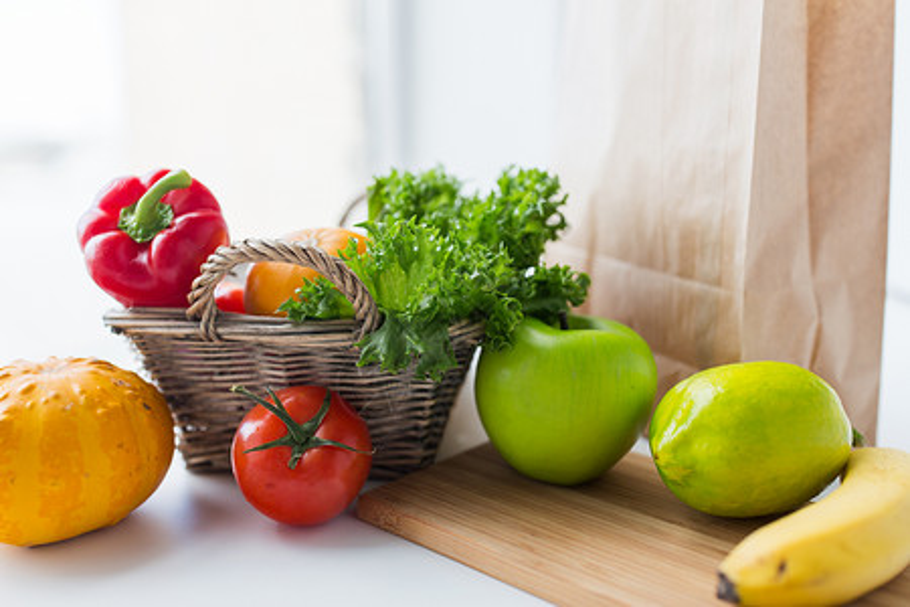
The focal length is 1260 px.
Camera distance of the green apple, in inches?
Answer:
Around 26.3 inches
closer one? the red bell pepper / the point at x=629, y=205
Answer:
The red bell pepper
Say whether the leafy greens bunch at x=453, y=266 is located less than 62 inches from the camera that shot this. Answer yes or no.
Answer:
Yes
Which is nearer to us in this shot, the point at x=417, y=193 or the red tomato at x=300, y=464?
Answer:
The red tomato at x=300, y=464
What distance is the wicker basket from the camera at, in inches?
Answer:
Around 26.7 inches
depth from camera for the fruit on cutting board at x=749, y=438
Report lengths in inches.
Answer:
Around 24.4 inches
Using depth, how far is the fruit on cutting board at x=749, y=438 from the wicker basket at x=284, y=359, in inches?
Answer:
Around 9.7 inches
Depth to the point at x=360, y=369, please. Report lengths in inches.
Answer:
Around 26.7 inches
